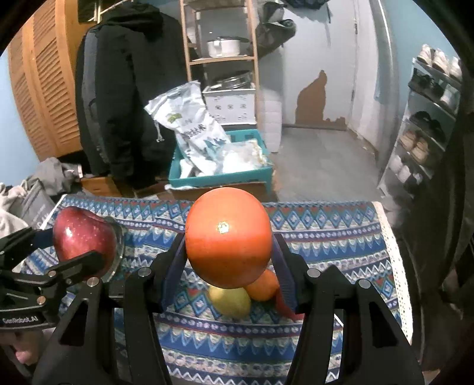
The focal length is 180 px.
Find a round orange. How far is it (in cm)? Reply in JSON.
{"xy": [227, 237], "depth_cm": 9.1}
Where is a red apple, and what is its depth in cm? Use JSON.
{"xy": [79, 232], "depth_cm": 10.7}
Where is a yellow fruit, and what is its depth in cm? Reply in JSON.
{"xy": [231, 302], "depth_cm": 24.5}
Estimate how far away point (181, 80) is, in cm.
66.4
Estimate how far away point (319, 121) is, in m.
1.511
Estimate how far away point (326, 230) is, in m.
0.376
